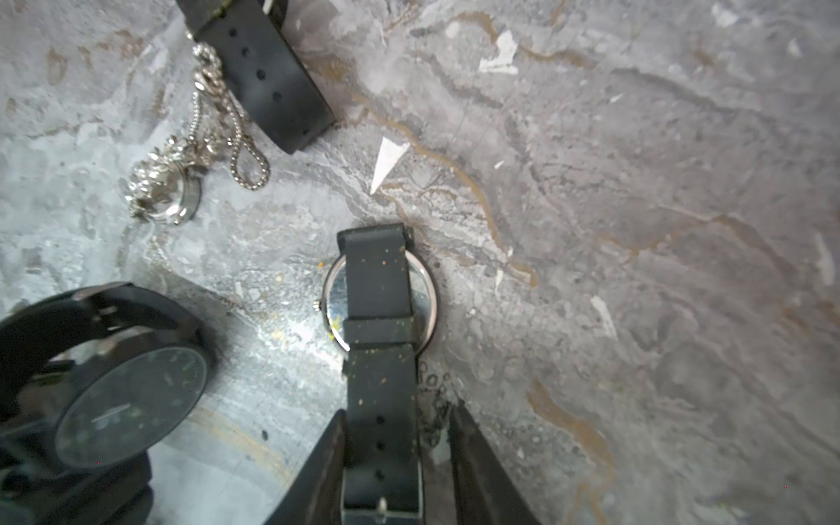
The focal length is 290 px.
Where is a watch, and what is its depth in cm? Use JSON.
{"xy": [83, 414], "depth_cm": 8.1}
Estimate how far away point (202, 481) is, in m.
0.12
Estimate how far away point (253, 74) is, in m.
0.09
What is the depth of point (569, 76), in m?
0.10
